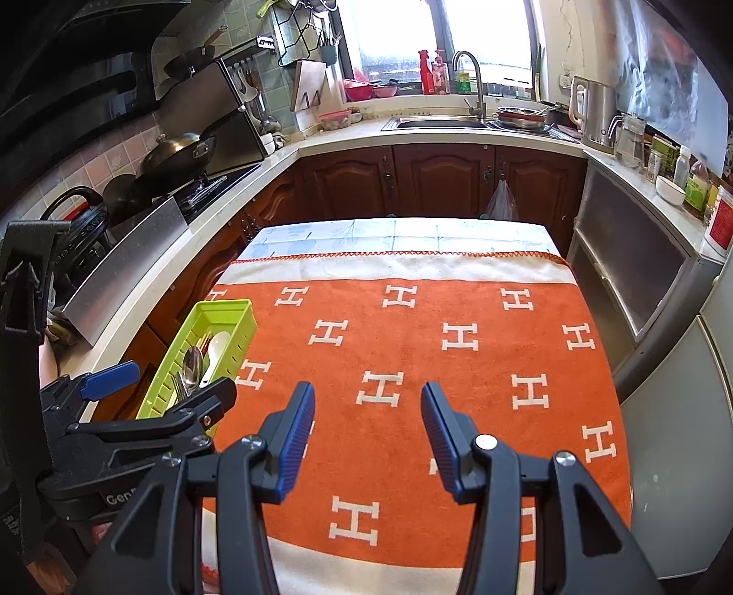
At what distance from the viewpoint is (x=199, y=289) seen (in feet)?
1.786

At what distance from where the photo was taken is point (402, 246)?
0.500m

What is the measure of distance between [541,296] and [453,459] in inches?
14.97

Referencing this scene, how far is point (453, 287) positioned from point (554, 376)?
0.196 metres

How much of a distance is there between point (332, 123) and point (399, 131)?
1.380ft

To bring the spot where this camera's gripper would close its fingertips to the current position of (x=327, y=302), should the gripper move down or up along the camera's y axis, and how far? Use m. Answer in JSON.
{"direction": "up", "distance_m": 0.056}

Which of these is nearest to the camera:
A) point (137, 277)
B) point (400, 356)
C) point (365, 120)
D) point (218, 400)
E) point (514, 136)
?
point (218, 400)

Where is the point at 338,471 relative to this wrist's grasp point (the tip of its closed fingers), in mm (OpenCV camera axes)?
(-30, 120, 121)

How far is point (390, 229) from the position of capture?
54.7 centimetres

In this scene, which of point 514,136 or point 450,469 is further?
point 514,136

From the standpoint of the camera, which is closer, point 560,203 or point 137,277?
point 137,277

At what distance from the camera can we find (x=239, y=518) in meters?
0.047

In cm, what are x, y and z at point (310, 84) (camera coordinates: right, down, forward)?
(-24.3, -99.3, 88.3)

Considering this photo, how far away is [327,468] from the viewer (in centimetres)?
25.3

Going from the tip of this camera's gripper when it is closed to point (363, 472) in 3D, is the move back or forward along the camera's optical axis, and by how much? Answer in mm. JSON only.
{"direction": "forward", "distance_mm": 117}

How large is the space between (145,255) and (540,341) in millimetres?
689

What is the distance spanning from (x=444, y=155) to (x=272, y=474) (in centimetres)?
102.0

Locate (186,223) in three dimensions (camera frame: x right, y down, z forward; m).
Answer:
(-0.424, -0.216, 0.534)

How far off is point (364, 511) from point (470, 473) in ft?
0.679

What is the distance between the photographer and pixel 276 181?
0.812 m

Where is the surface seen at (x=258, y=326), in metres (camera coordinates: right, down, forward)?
(-0.168, 0.017, 0.410)

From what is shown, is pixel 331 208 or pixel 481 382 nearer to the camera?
pixel 481 382

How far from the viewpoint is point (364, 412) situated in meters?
0.293

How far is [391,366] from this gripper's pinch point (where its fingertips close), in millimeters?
202

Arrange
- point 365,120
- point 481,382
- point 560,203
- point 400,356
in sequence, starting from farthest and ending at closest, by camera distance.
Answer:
point 365,120 → point 560,203 → point 400,356 → point 481,382

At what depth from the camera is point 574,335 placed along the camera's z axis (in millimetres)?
306

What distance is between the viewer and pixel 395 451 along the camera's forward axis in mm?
258
